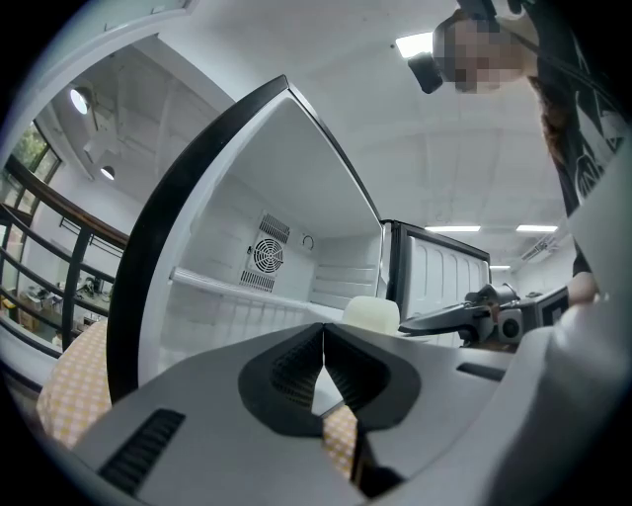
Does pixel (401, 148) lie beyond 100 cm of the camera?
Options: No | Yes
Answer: Yes
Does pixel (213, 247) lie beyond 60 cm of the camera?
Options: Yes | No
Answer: No
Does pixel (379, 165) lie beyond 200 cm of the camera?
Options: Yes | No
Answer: Yes
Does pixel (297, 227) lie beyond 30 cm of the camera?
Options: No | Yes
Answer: Yes
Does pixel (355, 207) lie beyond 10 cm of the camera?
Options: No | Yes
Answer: Yes
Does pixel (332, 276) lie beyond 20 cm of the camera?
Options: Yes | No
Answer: Yes
